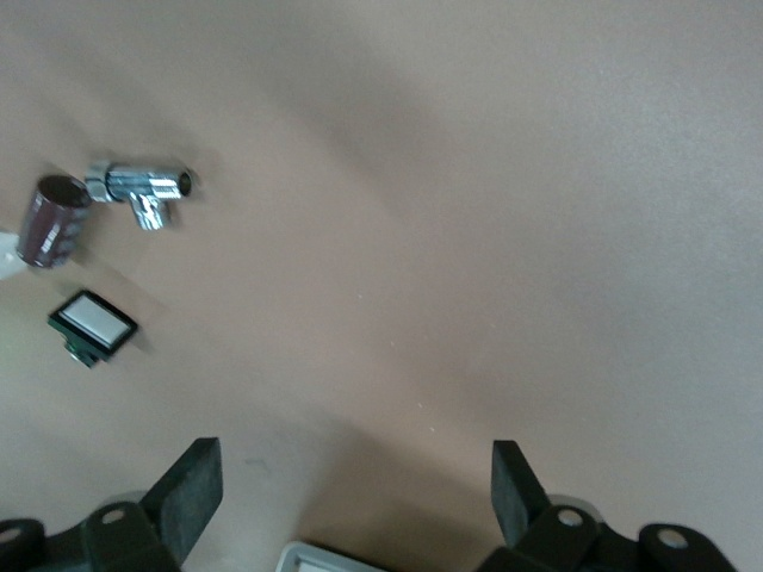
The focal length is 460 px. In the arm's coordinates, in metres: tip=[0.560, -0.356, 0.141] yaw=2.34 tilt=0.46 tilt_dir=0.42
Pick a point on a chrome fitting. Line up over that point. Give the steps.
Chrome fitting: pixel (138, 191)
Going straight down, the gripper lands at: (406, 274)
Offset right in the picture ≈ -0.157 m
Offset up in the picture ≈ 0.055 m
Picture right, in the arm's axes = (cos(yaw), sin(yaw)) = (cos(2.34), sin(2.34)) = (-0.696, 0.718)
Picture up, in the arm's axes = (-sin(yaw), cos(yaw)) = (-0.718, -0.696)
Move = offset right × picture right + offset up × picture up = -0.157 × (-0.696, 0.718) + 0.055 × (-0.718, -0.696) = (0.070, -0.151) m
New position = tip + move = (0.560, -0.356) + (0.070, -0.151) = (0.630, -0.507) m
Length of the move = √(0.070² + (-0.151)²) = 0.166 m
Lined up already (within 0.02 m)? 0.166 ≥ 0.02, so no
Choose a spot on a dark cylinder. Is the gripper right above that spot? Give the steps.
Dark cylinder: pixel (54, 219)
Going straight down, the gripper lands at: (406, 274)
Offset right in the picture ≈ -0.218 m
Offset up in the picture ≈ 0.036 m
Picture right, in the arm's axes = (cos(yaw), sin(yaw)) = (cos(2.34), sin(2.34)) = (-0.696, 0.718)
Picture up, in the arm's axes = (-sin(yaw), cos(yaw)) = (-0.718, -0.696)
Move = offset right × picture right + offset up × picture up = -0.218 × (-0.696, 0.718) + 0.036 × (-0.718, -0.696) = (0.126, -0.182) m
New position = tip + move = (0.560, -0.356) + (0.126, -0.182) = (0.686, -0.538) m
Length of the move = √(0.126² + (-0.182)²) = 0.221 m
Lined up (within 0.02 m)? 0.221 ≥ 0.02, so no
